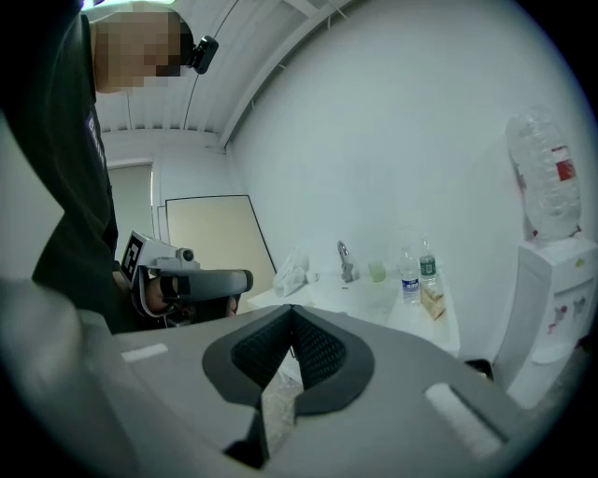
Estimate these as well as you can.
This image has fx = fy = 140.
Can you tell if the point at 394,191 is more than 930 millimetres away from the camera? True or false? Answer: False
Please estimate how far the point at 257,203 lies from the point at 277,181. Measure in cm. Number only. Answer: 41.7
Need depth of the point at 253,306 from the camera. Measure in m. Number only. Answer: 0.831
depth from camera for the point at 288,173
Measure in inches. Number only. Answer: 44.4
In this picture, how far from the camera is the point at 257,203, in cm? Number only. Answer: 153.9
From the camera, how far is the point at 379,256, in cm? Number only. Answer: 72.9
